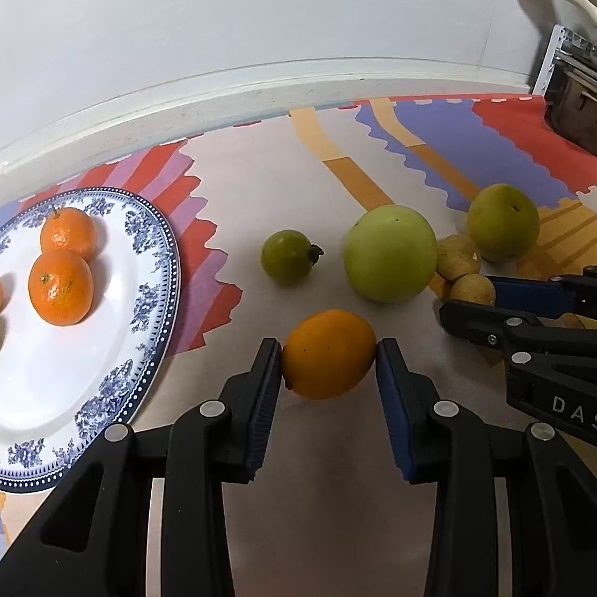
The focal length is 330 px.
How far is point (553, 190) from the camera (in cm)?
27.3
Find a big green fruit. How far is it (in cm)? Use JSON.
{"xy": [390, 249], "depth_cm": 14.9}
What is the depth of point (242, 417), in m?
0.075
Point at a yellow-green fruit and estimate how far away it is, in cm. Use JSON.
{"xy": [473, 288], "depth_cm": 15.4}
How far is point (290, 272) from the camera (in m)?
0.165
